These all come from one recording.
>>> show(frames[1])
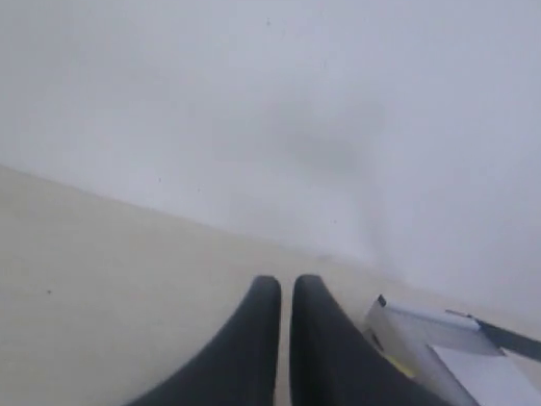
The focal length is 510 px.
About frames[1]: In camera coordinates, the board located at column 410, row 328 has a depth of 63 cm.
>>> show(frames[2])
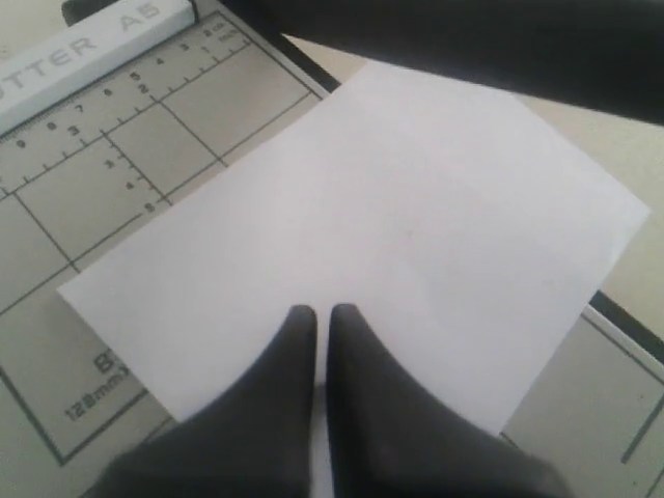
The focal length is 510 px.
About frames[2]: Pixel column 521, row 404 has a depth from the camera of 13 cm.
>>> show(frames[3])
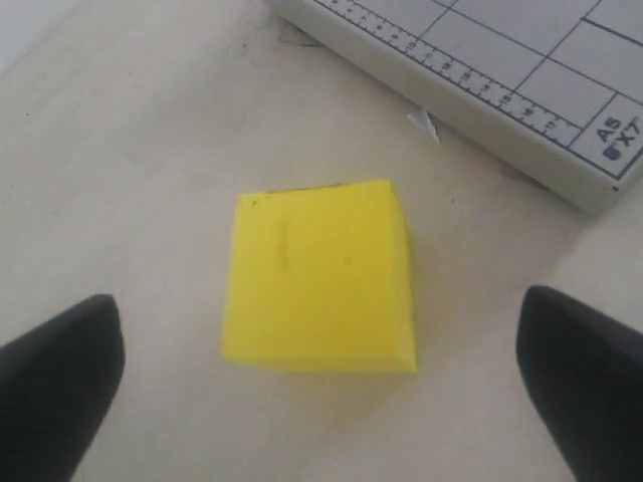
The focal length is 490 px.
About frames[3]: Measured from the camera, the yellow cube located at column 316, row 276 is 17 cm away.
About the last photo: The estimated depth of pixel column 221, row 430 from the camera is 21 cm.
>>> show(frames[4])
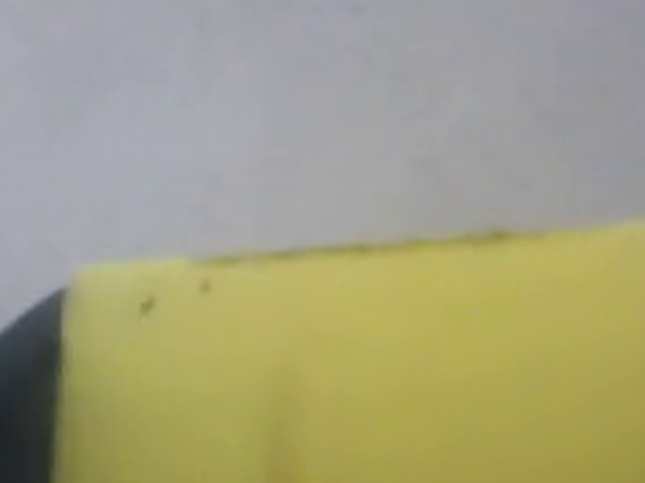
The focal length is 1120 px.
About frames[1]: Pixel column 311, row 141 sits 69 cm from the camera.
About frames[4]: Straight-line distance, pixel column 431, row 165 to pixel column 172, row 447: 8 cm.
